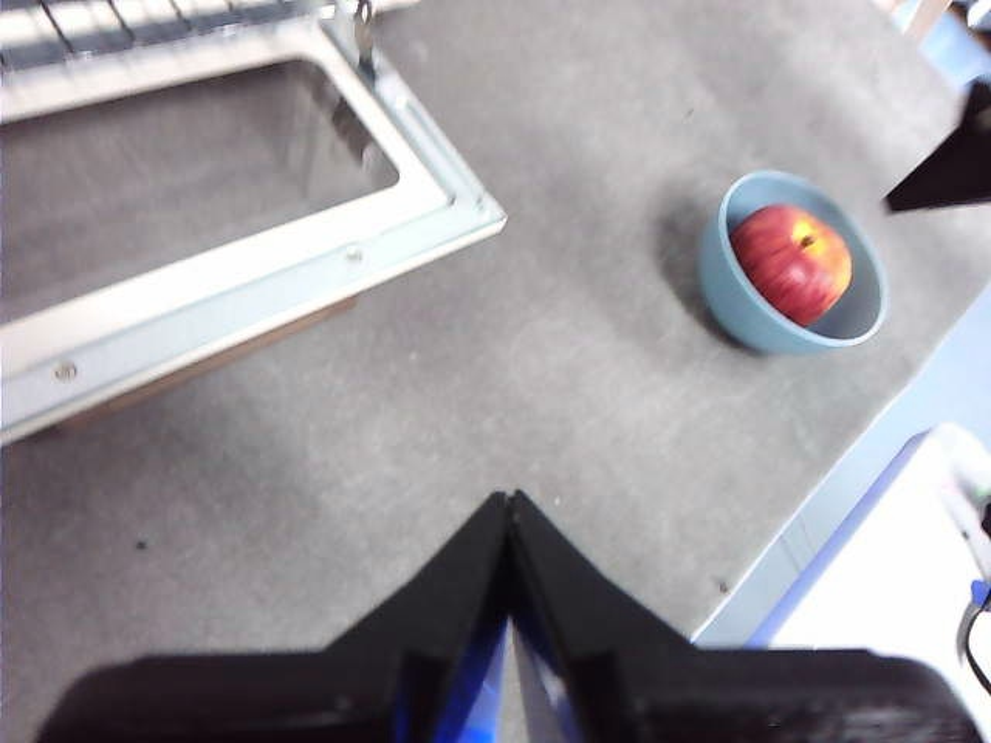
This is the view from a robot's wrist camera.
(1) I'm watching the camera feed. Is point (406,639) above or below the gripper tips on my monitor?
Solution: below
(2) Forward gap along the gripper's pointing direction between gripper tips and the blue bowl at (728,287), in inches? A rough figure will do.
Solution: 12 inches
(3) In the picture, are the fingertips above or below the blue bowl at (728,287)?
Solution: below
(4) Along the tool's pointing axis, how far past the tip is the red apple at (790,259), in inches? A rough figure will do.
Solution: 12 inches
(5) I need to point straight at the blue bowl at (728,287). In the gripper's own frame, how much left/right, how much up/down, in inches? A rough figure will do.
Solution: 5 inches right, 1 inch down
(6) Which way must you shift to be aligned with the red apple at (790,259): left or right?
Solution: right
